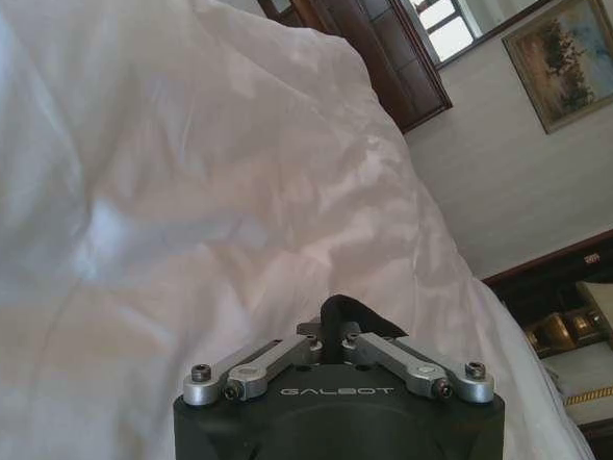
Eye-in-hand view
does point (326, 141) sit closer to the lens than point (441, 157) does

Yes

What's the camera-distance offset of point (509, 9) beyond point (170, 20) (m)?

Approx. 2.55 m

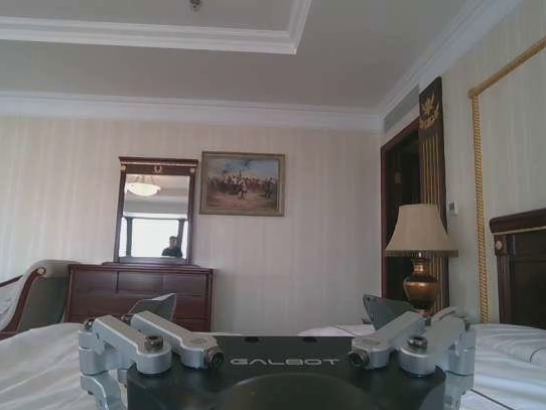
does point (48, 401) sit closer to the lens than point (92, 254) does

Yes

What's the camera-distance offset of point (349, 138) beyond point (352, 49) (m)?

Approx. 0.98 m

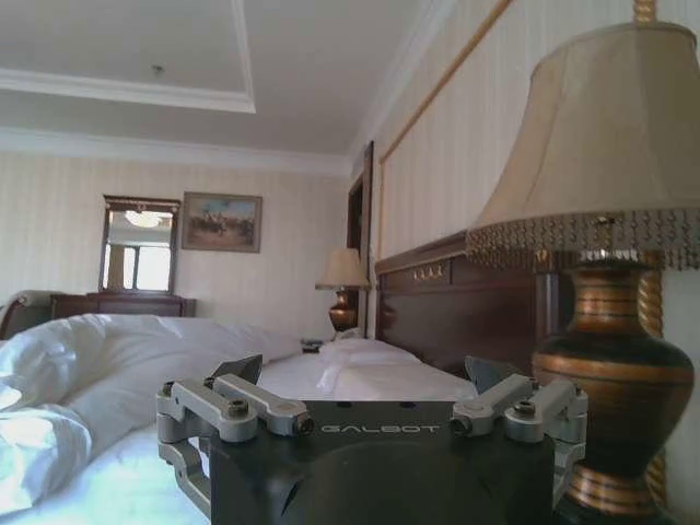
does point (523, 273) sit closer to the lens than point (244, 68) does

Yes

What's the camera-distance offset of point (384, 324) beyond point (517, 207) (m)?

Approx. 2.10 m

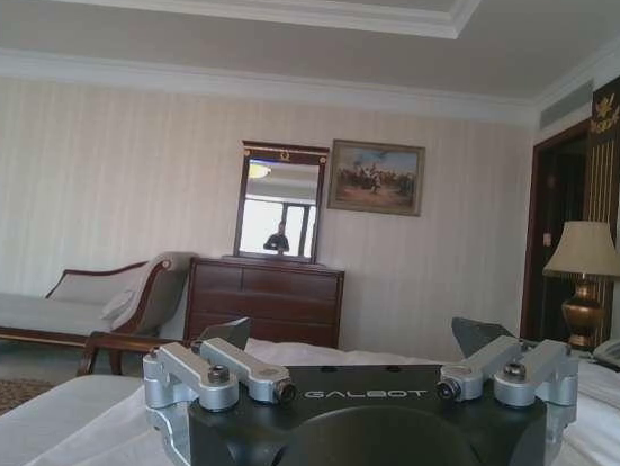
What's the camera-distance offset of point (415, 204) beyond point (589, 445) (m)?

Approx. 2.70 m

